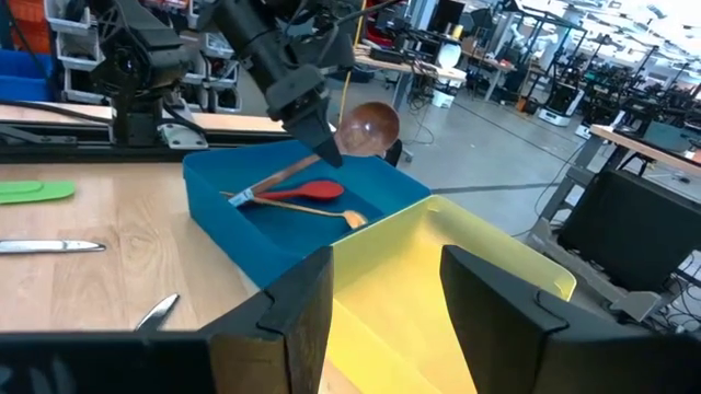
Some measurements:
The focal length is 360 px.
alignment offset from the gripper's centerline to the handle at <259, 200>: 5.0 inches to the left and 4.0 inches down
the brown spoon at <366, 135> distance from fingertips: 11.8 inches
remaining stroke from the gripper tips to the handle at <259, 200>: 12.5 inches
